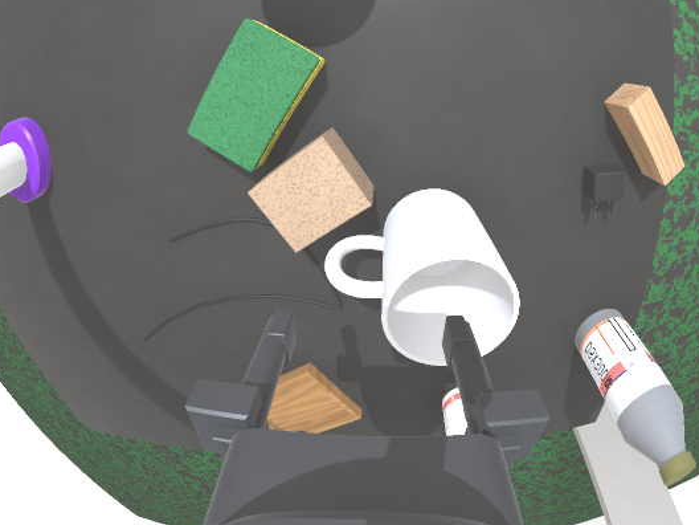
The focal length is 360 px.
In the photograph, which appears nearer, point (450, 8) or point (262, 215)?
point (450, 8)

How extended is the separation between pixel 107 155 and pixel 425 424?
0.444 metres

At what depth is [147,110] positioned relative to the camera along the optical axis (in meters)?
0.239

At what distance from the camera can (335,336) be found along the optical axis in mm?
331

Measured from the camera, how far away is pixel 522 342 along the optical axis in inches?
12.52

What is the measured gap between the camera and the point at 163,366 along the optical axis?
387 mm

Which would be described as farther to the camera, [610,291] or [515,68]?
[610,291]

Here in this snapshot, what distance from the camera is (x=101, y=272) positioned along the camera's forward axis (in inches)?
12.83

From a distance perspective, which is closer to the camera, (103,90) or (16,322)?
(103,90)

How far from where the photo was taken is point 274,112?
0.696 ft

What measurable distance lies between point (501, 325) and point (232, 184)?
8.59 inches

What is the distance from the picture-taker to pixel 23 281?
0.355m

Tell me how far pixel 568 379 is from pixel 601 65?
0.331 metres

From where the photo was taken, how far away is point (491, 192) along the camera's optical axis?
24.9 cm

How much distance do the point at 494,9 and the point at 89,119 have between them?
339 millimetres

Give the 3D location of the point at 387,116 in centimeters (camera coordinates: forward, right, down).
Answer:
(23.0, 2.5, -10.1)

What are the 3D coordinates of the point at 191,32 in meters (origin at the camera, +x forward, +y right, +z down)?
(0.208, -0.120, -0.168)
